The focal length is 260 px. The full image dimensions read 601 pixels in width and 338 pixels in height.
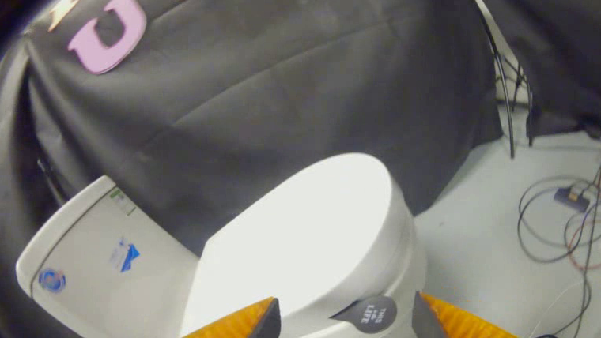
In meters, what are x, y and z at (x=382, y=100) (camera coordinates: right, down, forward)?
(0.222, -0.229, 0.690)

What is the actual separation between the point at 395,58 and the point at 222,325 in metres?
0.770

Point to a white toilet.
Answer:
[379, 282]

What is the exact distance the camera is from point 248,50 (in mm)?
612

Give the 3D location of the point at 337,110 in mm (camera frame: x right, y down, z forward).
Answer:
(95, -187, 692)

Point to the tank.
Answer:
(96, 257)

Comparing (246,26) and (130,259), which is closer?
(130,259)

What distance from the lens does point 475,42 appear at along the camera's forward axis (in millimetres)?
632

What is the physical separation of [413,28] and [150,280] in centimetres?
97.6

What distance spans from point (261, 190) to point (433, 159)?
56.0 centimetres

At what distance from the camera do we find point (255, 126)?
69.2 cm

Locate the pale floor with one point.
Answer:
(491,227)

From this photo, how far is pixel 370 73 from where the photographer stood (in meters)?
0.658

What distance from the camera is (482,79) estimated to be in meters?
0.692

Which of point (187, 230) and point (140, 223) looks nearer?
point (140, 223)

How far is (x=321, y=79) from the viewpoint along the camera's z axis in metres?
0.659

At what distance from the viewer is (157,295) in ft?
1.318

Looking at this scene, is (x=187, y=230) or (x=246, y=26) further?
(x=187, y=230)

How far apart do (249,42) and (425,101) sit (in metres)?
0.541

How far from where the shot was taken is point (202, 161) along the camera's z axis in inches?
27.96
